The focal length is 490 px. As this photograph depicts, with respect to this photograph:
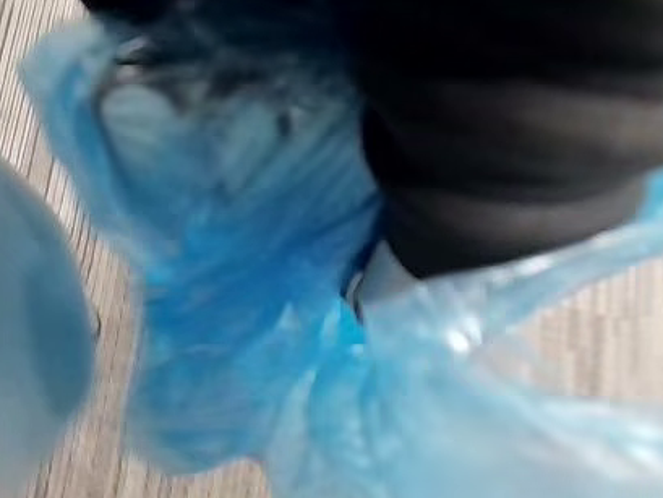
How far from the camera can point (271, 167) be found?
3.73 inches

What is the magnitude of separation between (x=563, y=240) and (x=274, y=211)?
0.184 feet

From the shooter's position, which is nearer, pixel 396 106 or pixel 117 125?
pixel 396 106

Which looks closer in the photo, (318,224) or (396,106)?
(396,106)

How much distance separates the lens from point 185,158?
9.8cm

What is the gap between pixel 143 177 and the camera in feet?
0.339

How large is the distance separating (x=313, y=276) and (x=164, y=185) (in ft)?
0.128

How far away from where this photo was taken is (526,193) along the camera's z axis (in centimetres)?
6.2

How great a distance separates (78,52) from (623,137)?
86mm

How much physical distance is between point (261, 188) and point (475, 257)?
4.6 cm

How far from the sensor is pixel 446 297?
0.095 m

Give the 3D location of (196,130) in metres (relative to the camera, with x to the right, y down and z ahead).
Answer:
(-0.025, -0.022, 0.093)

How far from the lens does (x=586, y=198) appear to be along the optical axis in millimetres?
62

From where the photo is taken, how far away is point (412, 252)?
8.1cm

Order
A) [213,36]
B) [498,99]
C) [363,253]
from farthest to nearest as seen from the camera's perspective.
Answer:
[363,253]
[213,36]
[498,99]

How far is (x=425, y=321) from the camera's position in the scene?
0.338ft

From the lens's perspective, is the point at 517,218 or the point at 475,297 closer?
the point at 517,218

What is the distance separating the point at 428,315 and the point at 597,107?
5.6 cm

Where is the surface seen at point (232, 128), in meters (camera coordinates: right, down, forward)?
(-0.018, -0.022, 0.091)

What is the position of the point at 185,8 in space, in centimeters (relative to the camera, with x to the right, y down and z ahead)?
(-2.2, -3.6, 7.6)

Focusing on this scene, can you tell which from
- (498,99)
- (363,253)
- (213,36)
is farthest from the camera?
(363,253)

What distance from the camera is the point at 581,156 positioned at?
5.6cm
